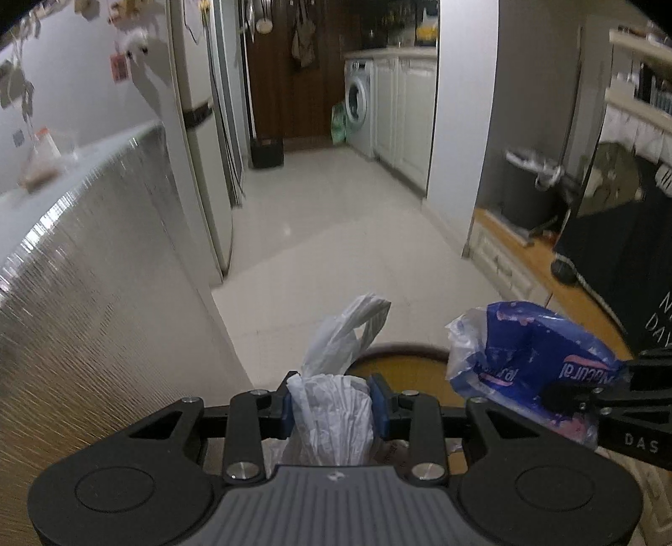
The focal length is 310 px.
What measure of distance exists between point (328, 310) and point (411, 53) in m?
1.447

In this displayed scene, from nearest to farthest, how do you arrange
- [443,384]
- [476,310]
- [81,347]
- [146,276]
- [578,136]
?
[81,347] < [476,310] < [146,276] < [443,384] < [578,136]

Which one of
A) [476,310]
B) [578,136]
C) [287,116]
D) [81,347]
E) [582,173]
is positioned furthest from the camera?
[287,116]

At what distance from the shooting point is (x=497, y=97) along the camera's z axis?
841 mm

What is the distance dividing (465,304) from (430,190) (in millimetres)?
720

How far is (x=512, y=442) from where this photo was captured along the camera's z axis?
0.064 metres

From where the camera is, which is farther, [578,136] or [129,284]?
[578,136]

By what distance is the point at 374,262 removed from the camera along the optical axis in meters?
1.327

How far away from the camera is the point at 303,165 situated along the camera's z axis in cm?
226.0

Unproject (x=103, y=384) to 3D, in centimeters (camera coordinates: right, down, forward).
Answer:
(-16.0, 5.3, 16.8)

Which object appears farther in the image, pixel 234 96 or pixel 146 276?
pixel 234 96

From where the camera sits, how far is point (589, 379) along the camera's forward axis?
0.144m

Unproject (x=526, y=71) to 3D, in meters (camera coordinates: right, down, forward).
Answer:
(0.698, -0.866, 0.741)

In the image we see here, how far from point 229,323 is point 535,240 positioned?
1185mm

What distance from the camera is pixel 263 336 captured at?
3.436 feet

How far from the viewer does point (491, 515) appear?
0.041m

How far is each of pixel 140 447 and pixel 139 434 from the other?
1.3 cm

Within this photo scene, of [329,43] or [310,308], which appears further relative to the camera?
[329,43]

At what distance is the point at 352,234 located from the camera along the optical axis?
1495mm

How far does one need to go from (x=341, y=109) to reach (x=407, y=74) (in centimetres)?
123.3

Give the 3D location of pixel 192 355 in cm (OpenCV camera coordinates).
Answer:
(-17.5, 5.9, 35.1)

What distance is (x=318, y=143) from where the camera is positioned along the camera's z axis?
268.4 centimetres

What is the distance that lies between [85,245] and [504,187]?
130.2 centimetres
